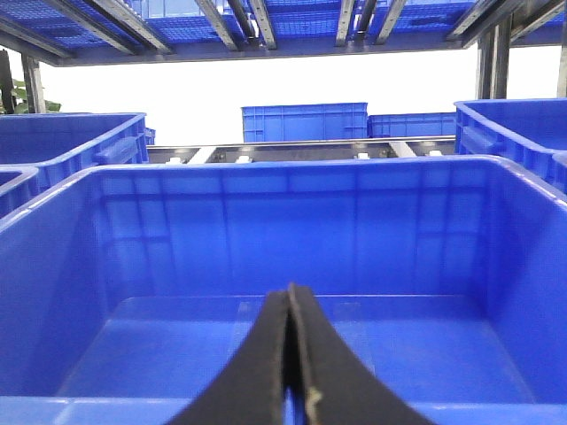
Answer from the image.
Question: camera to the box seen at x=283, y=265 distance pls
(in cm)
Answer: 48.5 cm

Question: Is the point at x=247, y=123 or is the point at x=306, y=322 the farther one from the camera?
Answer: The point at x=247, y=123

Question: Tell me how far into the scene the point at x=433, y=14 sits, measured from the camera. (in cm)
Answer: 177.5 cm

